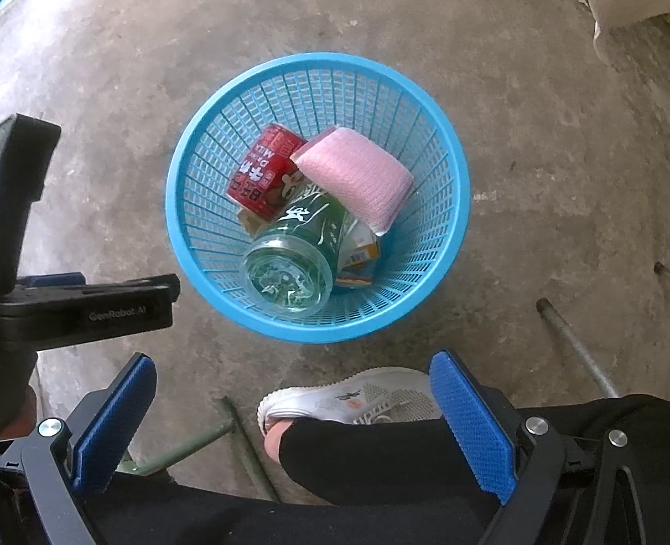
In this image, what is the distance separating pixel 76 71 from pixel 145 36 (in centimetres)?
20.7

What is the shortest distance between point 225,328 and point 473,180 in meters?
0.42

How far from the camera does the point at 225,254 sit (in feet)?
1.03

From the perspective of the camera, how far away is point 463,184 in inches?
9.70

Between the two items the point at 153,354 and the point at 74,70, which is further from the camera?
the point at 74,70

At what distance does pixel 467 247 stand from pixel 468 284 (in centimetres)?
5.2

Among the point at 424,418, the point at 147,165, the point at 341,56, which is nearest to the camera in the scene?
the point at 341,56

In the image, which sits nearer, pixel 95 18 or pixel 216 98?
pixel 216 98

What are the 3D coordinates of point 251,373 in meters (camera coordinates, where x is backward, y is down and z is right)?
(-0.456, 0.143, -0.115)

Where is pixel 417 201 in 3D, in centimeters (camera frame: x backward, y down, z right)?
(-34.5, -7.2, 8.8)

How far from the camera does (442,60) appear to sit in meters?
0.49

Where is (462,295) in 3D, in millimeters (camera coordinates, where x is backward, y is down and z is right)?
(-456, 33, 180)

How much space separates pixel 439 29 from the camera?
0.49 meters

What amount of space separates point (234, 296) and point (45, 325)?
177 mm

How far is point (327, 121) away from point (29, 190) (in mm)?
316

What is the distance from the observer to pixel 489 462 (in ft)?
0.24

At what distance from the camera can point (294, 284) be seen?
0.804ft

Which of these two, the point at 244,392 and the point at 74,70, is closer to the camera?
the point at 244,392

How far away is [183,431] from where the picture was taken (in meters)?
0.45

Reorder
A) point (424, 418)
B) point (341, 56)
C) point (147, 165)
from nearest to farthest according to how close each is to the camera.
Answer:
point (341, 56) < point (424, 418) < point (147, 165)

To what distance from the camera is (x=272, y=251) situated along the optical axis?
236 mm

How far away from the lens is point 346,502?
0.26 meters

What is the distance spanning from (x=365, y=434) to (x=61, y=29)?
119.5 cm
